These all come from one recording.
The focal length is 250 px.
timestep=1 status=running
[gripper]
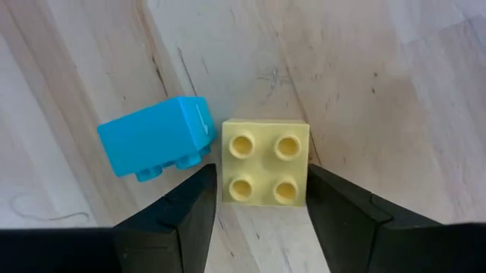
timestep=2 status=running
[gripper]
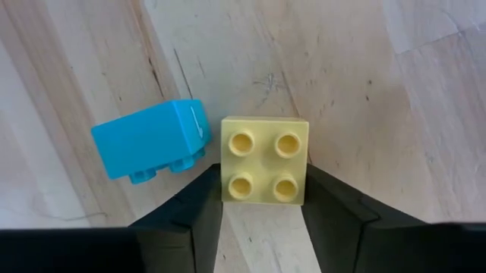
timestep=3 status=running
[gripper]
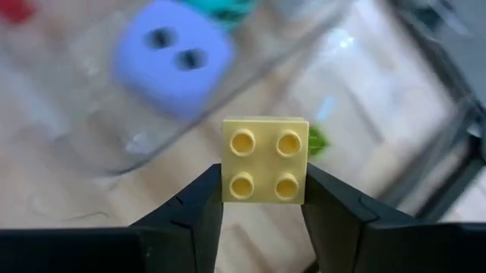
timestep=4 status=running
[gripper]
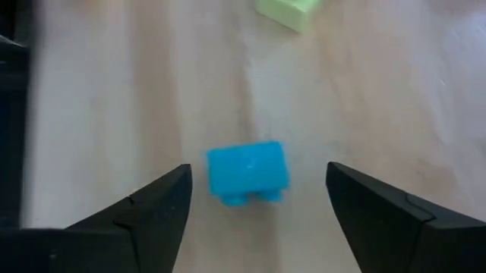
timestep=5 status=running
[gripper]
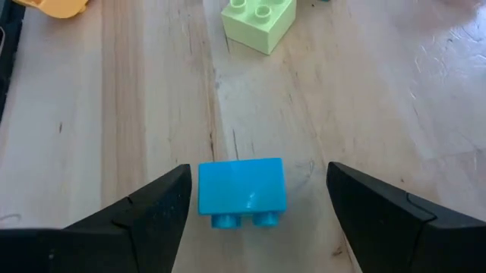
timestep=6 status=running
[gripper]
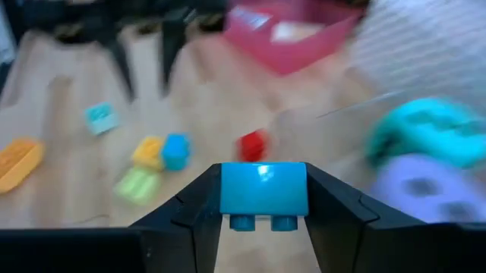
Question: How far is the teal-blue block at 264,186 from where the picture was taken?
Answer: Roughly 3.6 inches.

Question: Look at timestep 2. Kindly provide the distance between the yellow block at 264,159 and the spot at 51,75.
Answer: 4.0 inches or so.

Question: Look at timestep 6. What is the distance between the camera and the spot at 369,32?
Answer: Roughly 15.3 inches.

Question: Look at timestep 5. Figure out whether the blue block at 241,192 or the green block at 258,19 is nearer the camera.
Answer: The blue block is closer to the camera.

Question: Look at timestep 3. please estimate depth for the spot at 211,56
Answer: Approximately 7.7 inches.

